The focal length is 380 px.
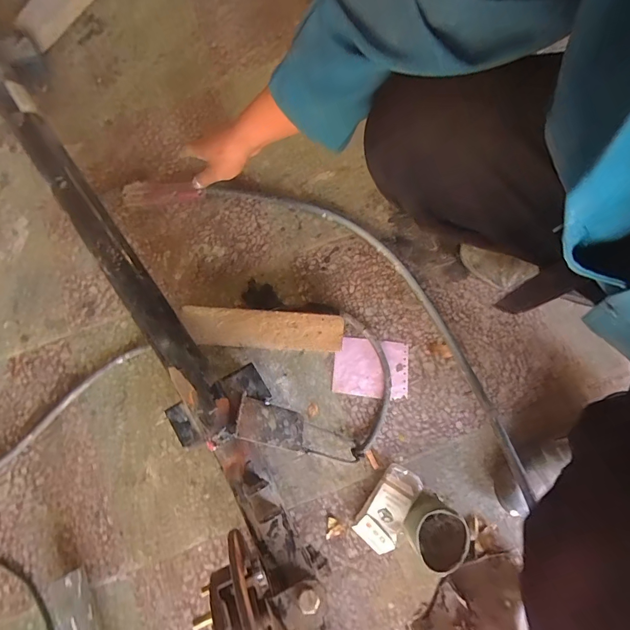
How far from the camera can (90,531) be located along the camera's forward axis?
0.61 m

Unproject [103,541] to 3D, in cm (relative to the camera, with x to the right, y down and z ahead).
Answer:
(-33.9, 36.3, 61.1)

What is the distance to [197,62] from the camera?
2.588 ft

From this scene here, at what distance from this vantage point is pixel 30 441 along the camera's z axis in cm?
64.0

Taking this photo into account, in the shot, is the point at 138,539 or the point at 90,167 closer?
the point at 138,539

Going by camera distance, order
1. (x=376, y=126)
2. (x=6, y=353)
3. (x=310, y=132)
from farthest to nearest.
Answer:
(x=6, y=353) > (x=310, y=132) > (x=376, y=126)

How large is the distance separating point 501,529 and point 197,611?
0.50 metres

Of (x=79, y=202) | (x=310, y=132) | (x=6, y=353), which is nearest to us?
(x=310, y=132)

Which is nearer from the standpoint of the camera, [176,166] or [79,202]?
[79,202]

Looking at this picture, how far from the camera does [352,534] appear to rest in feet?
2.00

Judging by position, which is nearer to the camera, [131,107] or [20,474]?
[20,474]

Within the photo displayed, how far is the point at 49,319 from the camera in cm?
69.3

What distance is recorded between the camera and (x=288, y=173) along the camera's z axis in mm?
730

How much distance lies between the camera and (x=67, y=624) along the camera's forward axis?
0.54 m

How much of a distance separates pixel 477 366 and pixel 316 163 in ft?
1.57

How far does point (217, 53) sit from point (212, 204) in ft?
1.09

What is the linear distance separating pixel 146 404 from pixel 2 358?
0.28 meters

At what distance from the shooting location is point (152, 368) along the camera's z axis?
66.4 cm

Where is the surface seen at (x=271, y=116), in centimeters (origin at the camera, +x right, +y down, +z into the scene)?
(-5.8, -26.6, 51.0)

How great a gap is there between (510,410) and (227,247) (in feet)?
1.88

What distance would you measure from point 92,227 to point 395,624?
76.7 centimetres

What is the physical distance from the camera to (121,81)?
0.80 meters

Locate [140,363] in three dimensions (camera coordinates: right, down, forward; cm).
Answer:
(-30.3, 8.5, 66.4)
